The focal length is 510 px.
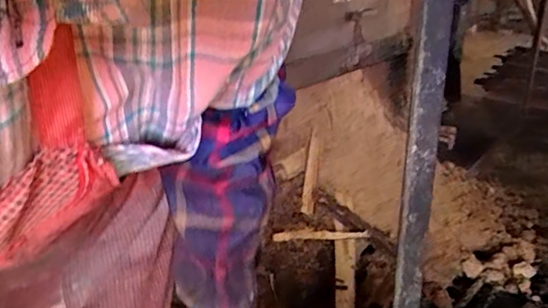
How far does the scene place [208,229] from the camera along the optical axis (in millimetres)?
489

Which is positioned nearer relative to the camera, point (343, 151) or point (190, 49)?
point (190, 49)

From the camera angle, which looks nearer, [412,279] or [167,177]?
[167,177]

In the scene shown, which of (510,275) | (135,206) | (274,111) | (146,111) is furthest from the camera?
(510,275)

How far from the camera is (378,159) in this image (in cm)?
195.7

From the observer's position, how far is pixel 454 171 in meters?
2.297

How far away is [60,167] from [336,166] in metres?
1.604

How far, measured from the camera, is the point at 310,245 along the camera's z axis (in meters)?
1.590

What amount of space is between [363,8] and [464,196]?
85.7cm

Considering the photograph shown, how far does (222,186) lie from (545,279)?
172.8 cm

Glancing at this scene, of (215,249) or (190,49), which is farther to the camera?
(215,249)

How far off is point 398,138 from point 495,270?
63.5 cm

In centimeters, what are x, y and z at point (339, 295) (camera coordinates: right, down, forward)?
(19.5, 42.3, 153.5)

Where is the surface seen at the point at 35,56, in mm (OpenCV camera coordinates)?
(-77, -31, 164)

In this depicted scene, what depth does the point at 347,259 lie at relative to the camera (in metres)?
1.640

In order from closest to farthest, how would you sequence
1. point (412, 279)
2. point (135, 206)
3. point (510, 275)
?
point (135, 206)
point (412, 279)
point (510, 275)

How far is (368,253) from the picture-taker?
1770mm

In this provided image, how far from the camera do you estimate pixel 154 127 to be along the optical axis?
318 millimetres

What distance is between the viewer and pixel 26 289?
1.678 feet

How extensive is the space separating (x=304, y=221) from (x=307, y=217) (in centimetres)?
3.0

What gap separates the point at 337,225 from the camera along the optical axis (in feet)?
5.540

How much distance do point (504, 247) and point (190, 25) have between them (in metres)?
1.857

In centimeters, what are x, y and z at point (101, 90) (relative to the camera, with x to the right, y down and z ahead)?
(-8.9, -3.3, 26.5)
